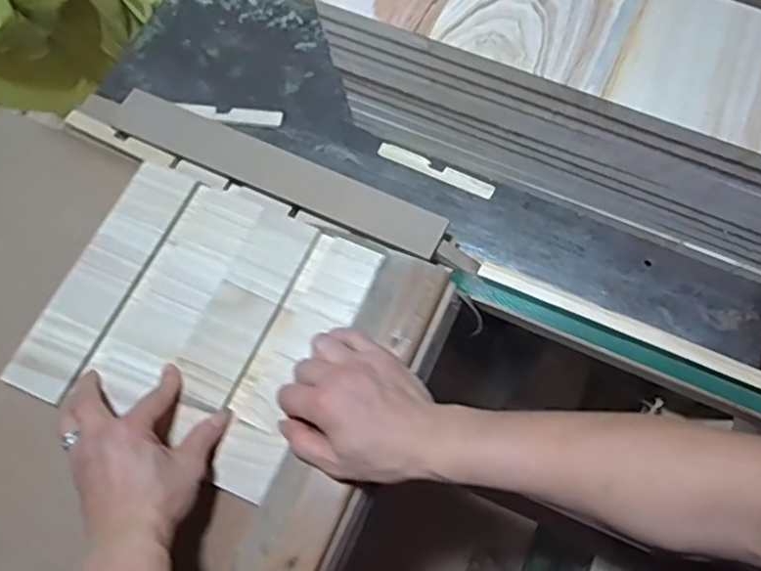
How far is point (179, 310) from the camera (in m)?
0.612
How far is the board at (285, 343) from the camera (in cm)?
58.9
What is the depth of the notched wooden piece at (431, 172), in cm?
70.2
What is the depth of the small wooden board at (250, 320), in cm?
60.5
